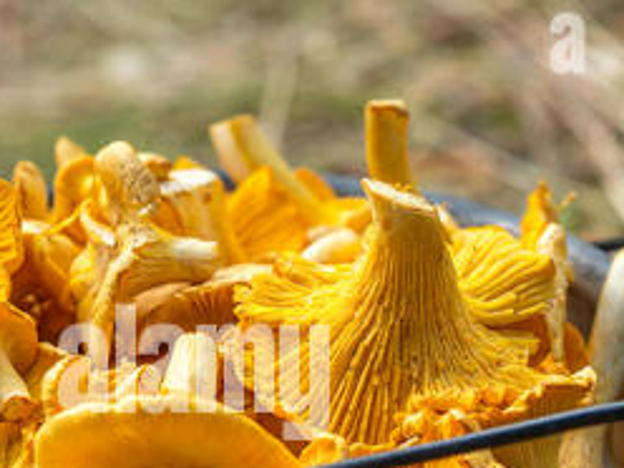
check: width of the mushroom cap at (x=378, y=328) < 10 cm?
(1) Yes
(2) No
1
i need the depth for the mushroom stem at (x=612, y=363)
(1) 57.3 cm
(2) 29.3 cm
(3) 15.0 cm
1
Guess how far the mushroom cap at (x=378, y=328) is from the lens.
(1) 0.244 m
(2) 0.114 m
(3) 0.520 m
3
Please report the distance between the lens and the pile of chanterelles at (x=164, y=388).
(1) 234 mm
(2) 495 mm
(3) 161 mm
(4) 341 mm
2
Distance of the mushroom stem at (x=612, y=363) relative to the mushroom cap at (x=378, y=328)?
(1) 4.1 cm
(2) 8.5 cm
2
